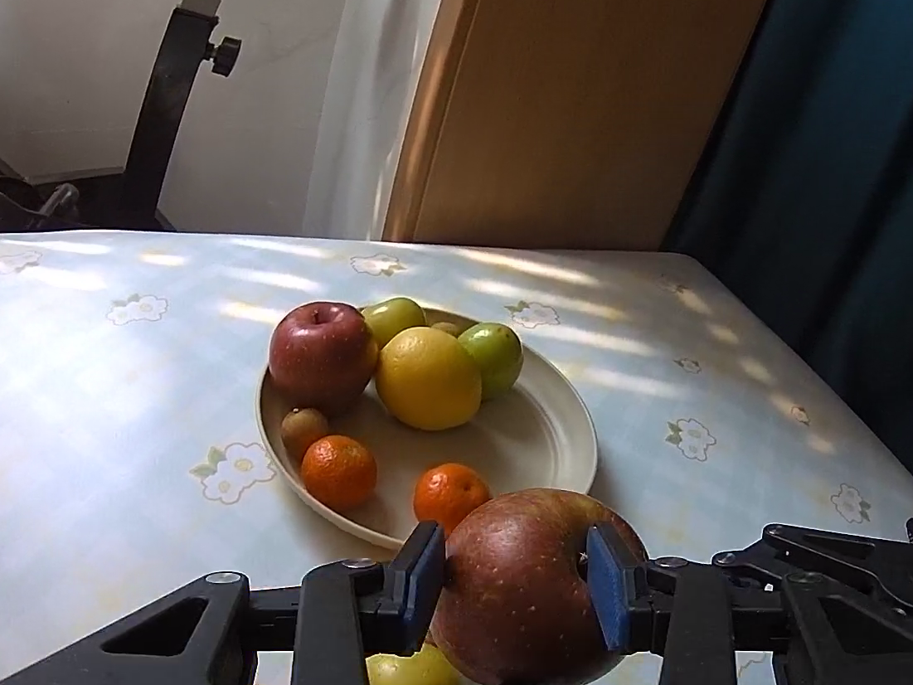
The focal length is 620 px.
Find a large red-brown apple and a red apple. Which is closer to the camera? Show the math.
Large red-brown apple: at (533, 600), depth ≈ 14.4 cm
Red apple: at (322, 356), depth ≈ 30.6 cm
Compare the depths: 14.4 < 30.6
Closer to the camera: large red-brown apple
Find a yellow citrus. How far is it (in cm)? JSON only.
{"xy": [429, 376], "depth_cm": 33.1}
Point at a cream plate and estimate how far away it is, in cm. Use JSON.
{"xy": [566, 426], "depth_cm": 38.3}
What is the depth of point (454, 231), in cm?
59.8
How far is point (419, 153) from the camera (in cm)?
53.9
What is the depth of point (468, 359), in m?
0.346
